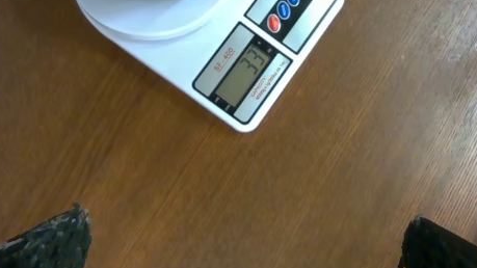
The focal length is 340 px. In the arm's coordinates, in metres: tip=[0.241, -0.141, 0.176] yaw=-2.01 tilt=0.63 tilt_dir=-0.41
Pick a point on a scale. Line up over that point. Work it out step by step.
Scale: pixel (224, 35)
Spot straight below the gripper: (256, 194)
Error right in the image: about -0.026 m
Error up in the image: about 0.129 m
Image right, in the arm's axes = (cos(yaw), sin(yaw)) = (cos(-2.01), sin(-2.01)) = (-0.425, -0.905)
Image up, in the arm's axes = (-sin(yaw), cos(yaw)) = (0.905, -0.425)
Move = error right * image right + error up * image up = -0.026 * (-0.425, -0.905) + 0.129 * (0.905, -0.425) = (0.128, -0.031) m
Goal = tip + move = (0.241, -0.141) + (0.128, -0.031) = (0.369, -0.172) m
Distance to move = sqrt(0.128^2 + (-0.031)^2) = 0.132 m
Lined up before the move (within 0.02 m)? 0.132 >= 0.02, so no
